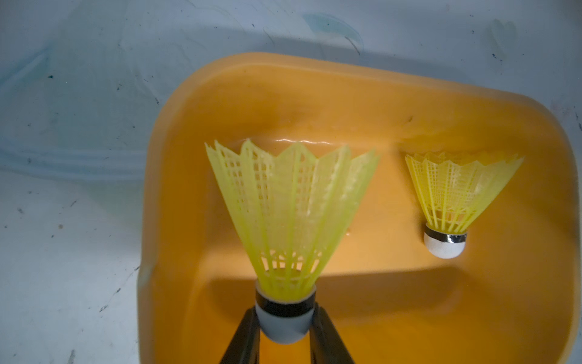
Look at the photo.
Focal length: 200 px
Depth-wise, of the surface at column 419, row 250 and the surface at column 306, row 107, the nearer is the surface at column 306, row 107.
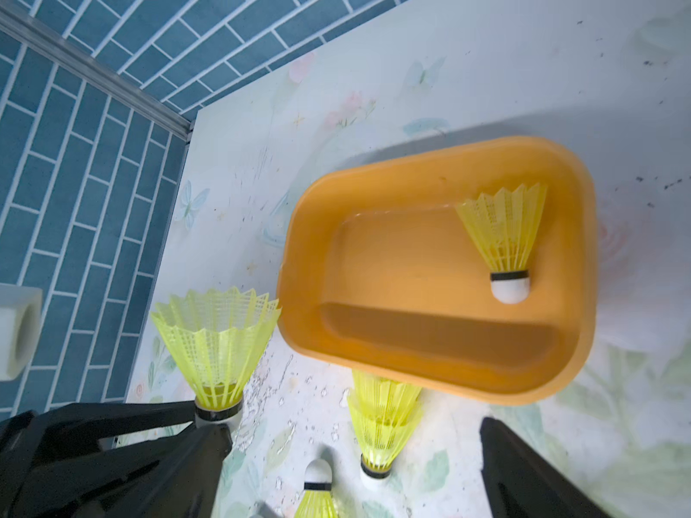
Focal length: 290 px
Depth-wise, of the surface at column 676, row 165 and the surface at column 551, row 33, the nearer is the surface at column 676, row 165.
